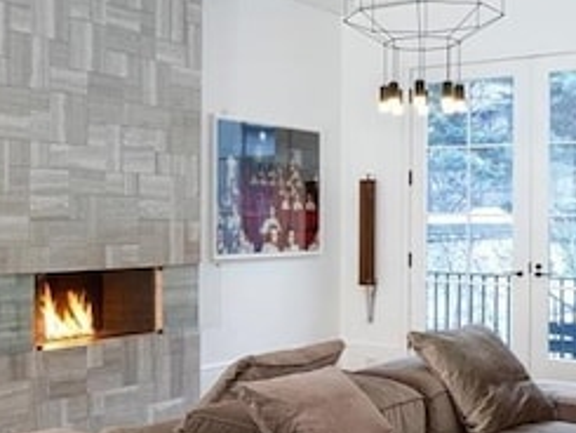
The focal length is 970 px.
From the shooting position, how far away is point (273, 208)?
7632 mm

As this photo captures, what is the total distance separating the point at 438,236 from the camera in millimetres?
8040

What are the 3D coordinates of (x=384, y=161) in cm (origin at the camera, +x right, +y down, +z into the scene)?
(79, -45, 831)

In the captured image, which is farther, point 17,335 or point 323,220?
point 323,220

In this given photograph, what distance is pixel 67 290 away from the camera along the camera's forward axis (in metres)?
5.80

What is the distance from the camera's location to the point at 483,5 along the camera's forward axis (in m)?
7.81

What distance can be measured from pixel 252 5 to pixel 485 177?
2243 mm

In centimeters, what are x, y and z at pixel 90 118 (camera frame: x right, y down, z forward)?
(-117, -57, 569)

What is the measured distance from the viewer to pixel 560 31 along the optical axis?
7.52 meters

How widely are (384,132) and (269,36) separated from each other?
4.48ft

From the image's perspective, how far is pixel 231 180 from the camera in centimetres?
715

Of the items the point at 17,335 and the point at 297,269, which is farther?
the point at 297,269

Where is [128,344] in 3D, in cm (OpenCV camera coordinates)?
(-100, 80, 595)

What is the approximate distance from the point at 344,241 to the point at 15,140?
3.84m

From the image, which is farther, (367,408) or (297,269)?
(297,269)

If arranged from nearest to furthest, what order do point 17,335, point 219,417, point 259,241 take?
point 219,417, point 17,335, point 259,241

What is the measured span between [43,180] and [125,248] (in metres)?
0.79

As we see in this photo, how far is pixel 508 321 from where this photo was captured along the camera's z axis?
25.0 feet

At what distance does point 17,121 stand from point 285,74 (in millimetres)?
3017

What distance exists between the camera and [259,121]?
294 inches

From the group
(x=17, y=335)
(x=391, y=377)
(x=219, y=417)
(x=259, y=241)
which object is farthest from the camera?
(x=259, y=241)

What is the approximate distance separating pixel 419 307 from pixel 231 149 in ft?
7.10

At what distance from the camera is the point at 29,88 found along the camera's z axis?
17.4 feet
